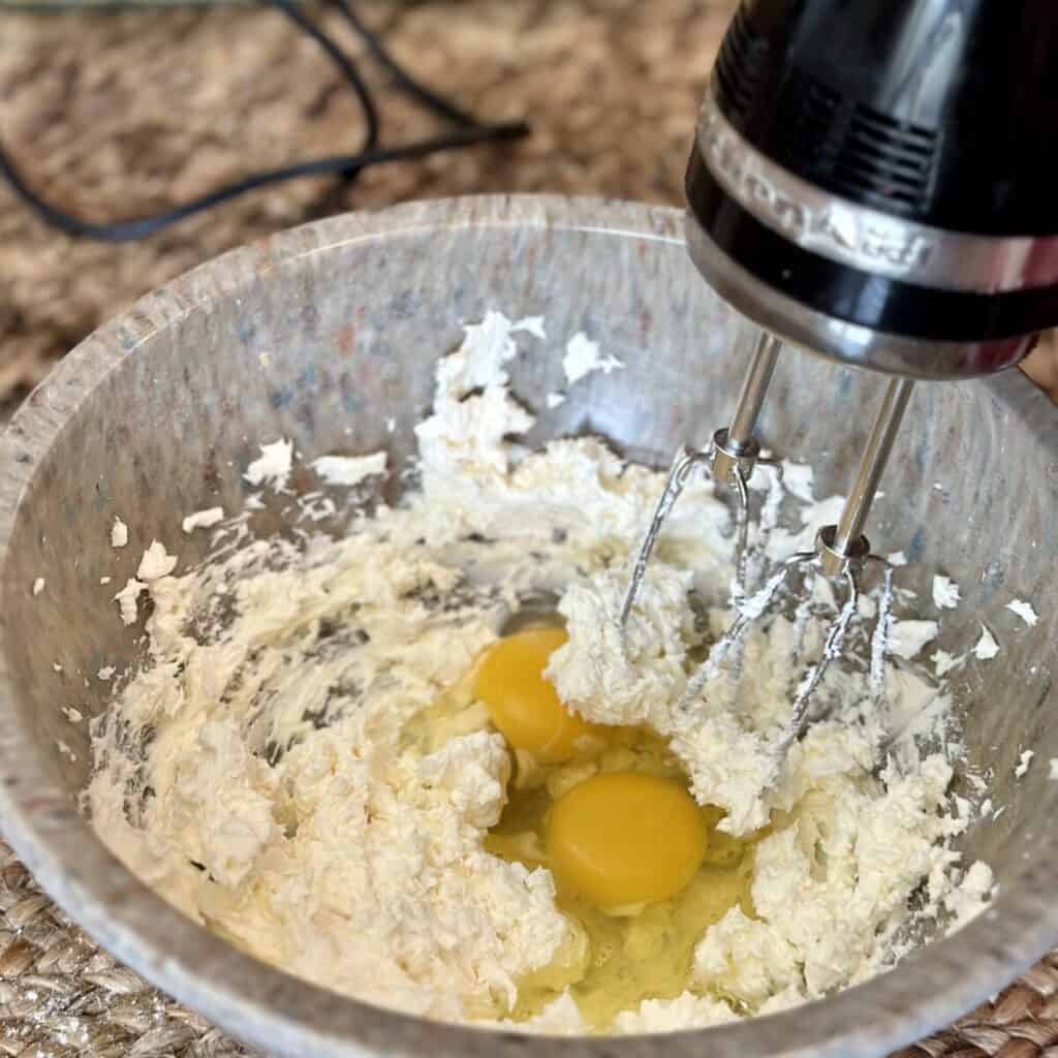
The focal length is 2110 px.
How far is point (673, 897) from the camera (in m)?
0.521
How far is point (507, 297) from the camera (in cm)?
54.2
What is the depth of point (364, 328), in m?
0.535
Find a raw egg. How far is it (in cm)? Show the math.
Pixel: (625, 838)
Opposite edges: (545, 844), (708, 832)
Apparent size = √((708 − 545)² + (844 − 832)²) = 163 px
Physical size ≈ 4.0 cm
Depth = focal length × physical size ÷ apparent size = 2110 × 4.0 ÷ 163 = 51.8 cm
